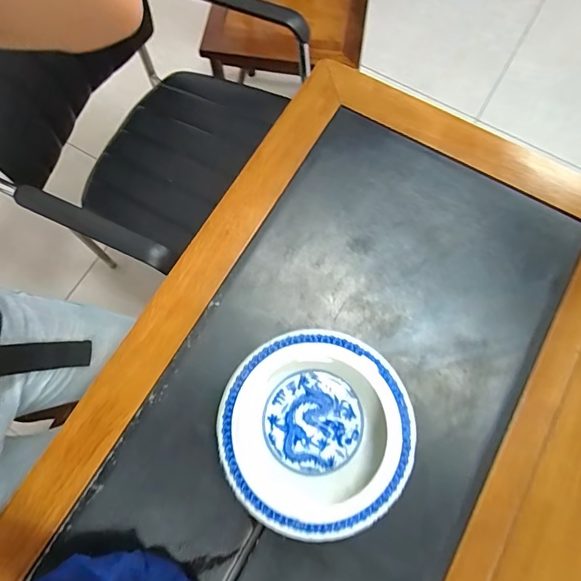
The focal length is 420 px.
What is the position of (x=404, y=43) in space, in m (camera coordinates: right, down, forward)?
(0.424, -0.916, 1.551)

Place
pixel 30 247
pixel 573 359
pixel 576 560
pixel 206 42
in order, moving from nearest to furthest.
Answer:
pixel 576 560 < pixel 573 359 < pixel 206 42 < pixel 30 247

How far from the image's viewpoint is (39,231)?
1.36 metres

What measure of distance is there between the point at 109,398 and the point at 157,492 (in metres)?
0.12

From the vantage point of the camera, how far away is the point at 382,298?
0.52 metres

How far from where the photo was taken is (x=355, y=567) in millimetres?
438

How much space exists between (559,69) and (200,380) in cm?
156.9

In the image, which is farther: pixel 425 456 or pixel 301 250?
pixel 301 250

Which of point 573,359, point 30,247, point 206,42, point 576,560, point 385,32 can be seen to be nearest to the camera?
point 576,560

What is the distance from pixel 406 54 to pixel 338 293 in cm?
137.5

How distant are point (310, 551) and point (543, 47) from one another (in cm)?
163.4

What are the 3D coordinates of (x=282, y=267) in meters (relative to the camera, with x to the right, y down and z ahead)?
(-0.010, -0.030, 0.529)

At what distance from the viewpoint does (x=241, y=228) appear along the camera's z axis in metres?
0.54

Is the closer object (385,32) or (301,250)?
(301,250)

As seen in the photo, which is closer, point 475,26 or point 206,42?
point 206,42

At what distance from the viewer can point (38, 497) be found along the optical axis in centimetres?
45.0

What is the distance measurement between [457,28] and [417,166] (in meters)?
1.25

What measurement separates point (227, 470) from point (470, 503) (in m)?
0.27

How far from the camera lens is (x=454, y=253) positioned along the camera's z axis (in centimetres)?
53.2

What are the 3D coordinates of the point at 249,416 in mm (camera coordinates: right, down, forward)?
(-45, 138, 455)

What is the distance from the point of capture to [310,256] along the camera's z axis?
53.1 cm

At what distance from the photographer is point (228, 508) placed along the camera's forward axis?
46.1cm

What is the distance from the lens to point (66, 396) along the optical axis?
0.54 metres
